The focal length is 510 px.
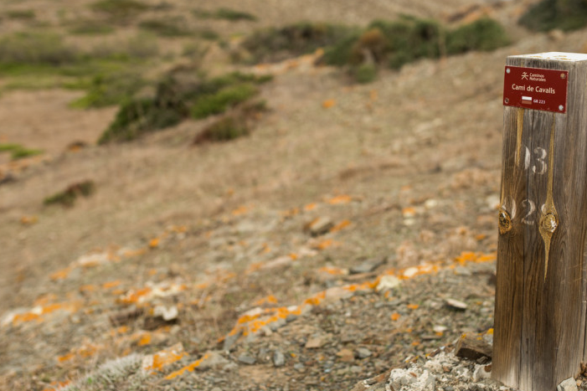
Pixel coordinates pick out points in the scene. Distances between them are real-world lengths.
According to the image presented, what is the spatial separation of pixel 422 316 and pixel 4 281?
5.99 meters

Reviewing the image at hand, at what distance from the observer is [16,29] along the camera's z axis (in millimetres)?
38664

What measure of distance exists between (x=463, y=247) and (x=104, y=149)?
11832 millimetres

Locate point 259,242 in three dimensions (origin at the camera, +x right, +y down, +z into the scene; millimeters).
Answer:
(-400, 550, 6146)

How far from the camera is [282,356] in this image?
3.54m

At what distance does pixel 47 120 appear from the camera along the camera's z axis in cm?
2136

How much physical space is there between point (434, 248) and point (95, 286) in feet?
12.5

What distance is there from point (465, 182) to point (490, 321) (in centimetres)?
332

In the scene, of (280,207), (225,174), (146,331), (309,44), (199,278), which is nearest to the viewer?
(146,331)

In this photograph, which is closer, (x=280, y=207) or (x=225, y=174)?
(x=280, y=207)

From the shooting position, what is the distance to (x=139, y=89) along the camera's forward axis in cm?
1886

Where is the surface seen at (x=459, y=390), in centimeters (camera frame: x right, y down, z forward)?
(80, 94, 250)

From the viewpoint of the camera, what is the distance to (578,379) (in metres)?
2.32

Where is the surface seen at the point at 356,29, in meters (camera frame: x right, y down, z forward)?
(2.16, -5.69, 17.35)

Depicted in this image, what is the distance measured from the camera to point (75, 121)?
20.8 meters

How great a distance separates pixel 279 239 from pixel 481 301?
2.98 m

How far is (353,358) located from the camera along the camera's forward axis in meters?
3.34

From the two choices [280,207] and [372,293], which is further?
[280,207]

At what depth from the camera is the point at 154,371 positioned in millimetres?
3639

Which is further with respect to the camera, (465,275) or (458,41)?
(458,41)

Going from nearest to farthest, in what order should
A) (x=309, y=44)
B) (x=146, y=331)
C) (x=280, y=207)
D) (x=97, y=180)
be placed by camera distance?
1. (x=146, y=331)
2. (x=280, y=207)
3. (x=97, y=180)
4. (x=309, y=44)

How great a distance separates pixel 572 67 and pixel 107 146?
13.9m

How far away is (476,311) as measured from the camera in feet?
11.1
